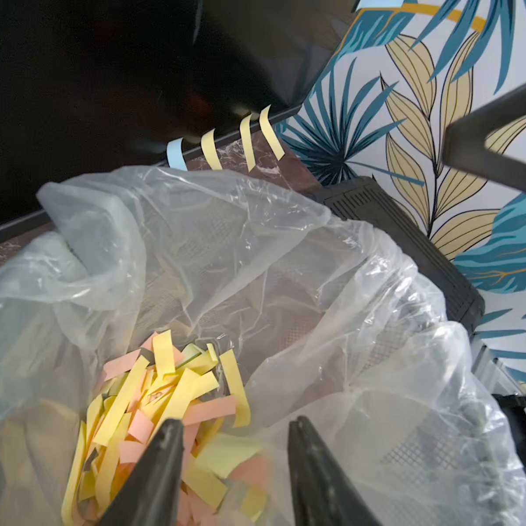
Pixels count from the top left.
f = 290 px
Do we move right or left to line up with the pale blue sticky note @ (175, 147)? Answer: Left.
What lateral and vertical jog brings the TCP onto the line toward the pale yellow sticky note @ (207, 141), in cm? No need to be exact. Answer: Left: 3 cm, up: 5 cm.
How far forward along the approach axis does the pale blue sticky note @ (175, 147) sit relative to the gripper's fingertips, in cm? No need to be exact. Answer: 25 cm.
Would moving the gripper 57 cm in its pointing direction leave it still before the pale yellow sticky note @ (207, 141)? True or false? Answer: False.
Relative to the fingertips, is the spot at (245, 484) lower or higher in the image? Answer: Lower.
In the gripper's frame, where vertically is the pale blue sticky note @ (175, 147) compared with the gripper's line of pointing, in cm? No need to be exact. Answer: Up: 5 cm.
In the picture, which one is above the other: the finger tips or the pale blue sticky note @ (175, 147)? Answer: The pale blue sticky note @ (175, 147).
